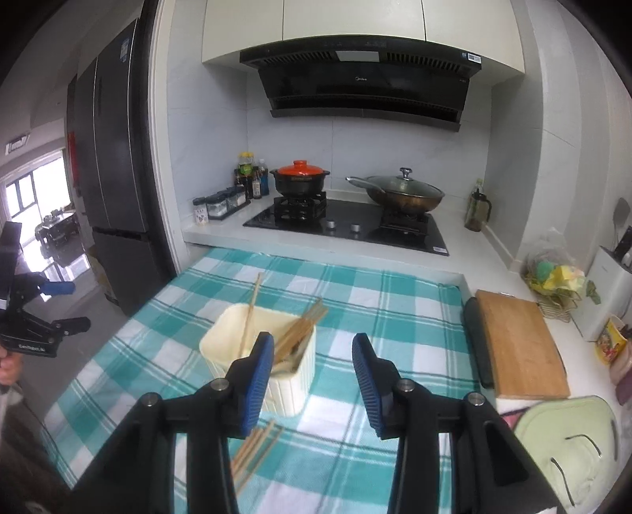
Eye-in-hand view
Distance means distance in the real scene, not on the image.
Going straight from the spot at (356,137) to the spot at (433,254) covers 693mm.
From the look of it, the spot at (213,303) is 597mm from the camera.
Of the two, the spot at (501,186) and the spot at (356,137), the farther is the spot at (356,137).
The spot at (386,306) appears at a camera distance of 594mm.
